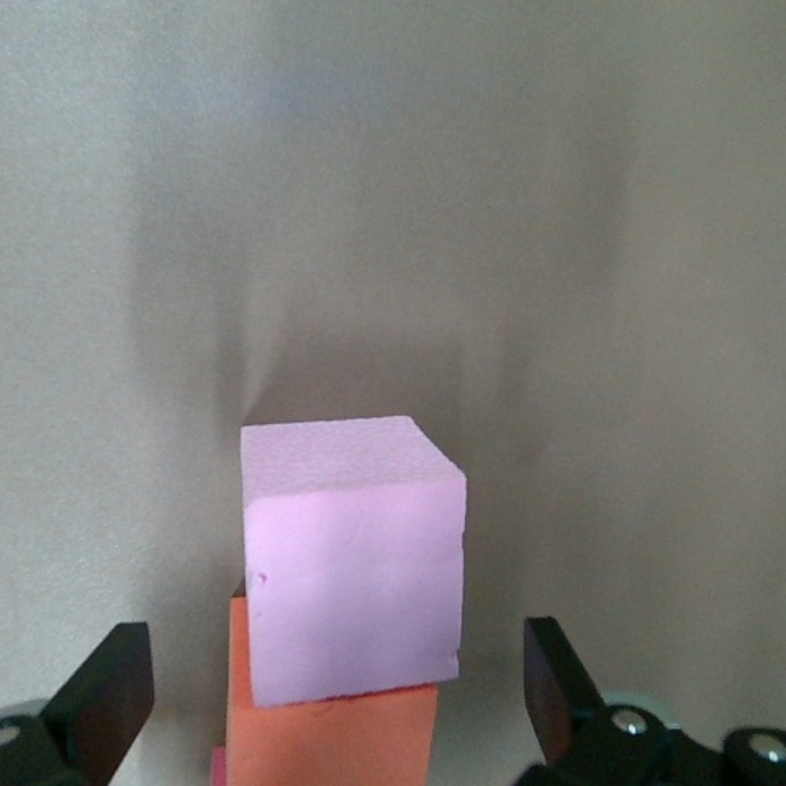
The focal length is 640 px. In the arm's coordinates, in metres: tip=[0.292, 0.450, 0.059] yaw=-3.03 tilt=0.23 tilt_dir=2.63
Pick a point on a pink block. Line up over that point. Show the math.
Pink block: at (352, 503)
Where the gripper would land: (338, 626)
Offset right in the image ≈ 0.005 m
Offset up in the image ≈ 0.034 m
Image right, in the arm's axes = (cos(yaw), sin(yaw)) = (cos(-3.03), sin(-3.03)) = (-0.994, -0.111)
Image up, in the arm's axes = (-sin(yaw), cos(yaw)) = (0.111, -0.994)
Move = offset right · image right + offset up · image up = 0.005 · (-0.994, -0.111) + 0.034 · (0.111, -0.994) = (-0.001, -0.034) m
Target = tip + move = (0.292, 0.450) + (-0.001, -0.034) = (0.291, 0.416) m
Distance to move = √((-0.001)² + (-0.034)²) = 0.034 m
Already lined up (within 0.02 m)? 0.034 ≥ 0.02, so no
